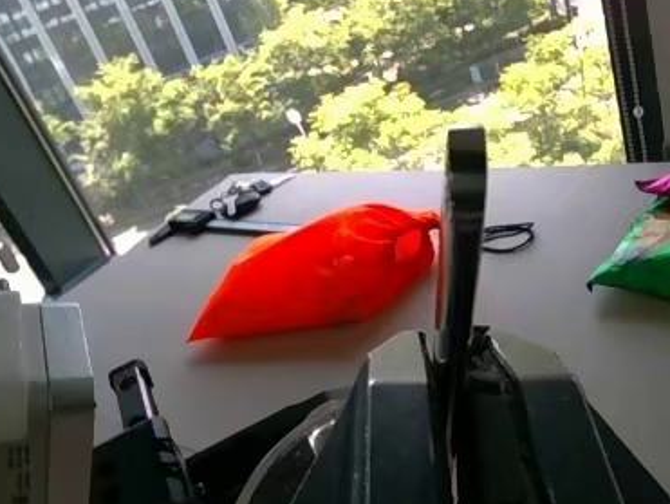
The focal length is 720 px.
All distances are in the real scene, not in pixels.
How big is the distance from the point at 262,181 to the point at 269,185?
1.2cm

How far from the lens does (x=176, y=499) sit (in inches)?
6.96

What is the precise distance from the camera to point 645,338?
39.2cm

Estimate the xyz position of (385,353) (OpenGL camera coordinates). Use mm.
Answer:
(6, -12, -80)

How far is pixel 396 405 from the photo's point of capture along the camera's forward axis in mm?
70

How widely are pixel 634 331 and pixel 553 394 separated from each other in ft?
1.190

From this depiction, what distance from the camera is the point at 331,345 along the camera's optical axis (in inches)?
19.61

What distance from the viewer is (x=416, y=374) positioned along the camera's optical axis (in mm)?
74

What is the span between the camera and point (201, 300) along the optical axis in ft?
2.089

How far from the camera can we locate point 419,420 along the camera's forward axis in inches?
2.66

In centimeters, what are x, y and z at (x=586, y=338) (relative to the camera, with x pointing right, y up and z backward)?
(14.9, -5.2, -40.9)

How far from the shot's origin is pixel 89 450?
165 millimetres

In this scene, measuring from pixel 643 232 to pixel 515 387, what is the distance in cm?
40.5

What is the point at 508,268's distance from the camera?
50.4cm

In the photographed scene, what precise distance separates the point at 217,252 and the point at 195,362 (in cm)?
21.8

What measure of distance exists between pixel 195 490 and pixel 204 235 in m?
0.614

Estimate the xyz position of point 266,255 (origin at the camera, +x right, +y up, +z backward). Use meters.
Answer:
(-0.051, -0.005, -0.542)

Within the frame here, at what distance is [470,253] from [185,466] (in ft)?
0.498
